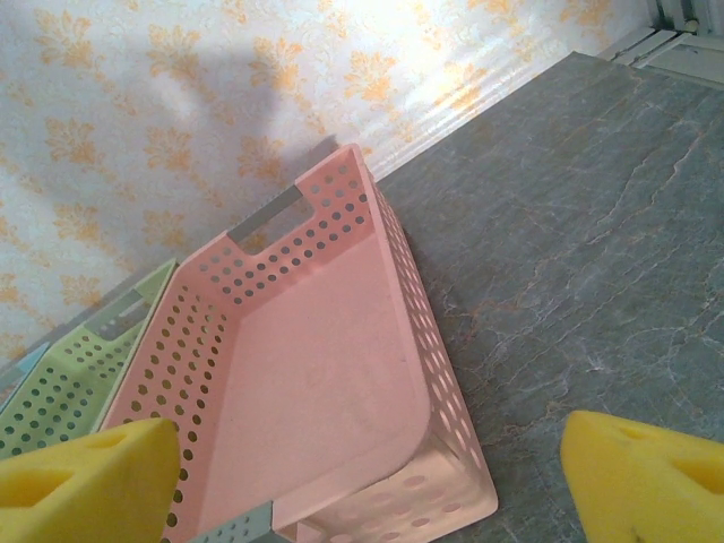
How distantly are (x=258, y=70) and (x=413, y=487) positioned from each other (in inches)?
15.77

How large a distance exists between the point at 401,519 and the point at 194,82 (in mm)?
420

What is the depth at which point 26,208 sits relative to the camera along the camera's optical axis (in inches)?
18.76

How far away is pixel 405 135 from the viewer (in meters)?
0.478

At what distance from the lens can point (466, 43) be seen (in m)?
0.435

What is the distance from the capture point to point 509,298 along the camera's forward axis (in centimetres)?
26.7

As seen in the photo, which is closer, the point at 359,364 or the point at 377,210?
the point at 377,210

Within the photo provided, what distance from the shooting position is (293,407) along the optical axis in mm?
306

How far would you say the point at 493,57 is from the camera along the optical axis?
0.444m

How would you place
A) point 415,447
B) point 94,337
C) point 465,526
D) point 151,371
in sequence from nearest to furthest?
point 415,447 < point 465,526 < point 151,371 < point 94,337

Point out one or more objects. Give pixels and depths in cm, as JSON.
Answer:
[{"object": "pink basket", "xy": [306, 396], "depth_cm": 30.7}]

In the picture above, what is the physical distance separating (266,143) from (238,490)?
33.2cm

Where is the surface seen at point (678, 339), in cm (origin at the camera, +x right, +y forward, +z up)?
(13.8, 19.4, -3.2)

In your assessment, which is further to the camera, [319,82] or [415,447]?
[319,82]

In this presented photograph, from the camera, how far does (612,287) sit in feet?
0.757

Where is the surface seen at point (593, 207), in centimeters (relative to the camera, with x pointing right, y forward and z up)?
(14.4, 27.9, 3.8)

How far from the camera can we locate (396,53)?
433mm

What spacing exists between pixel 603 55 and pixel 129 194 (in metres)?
0.518
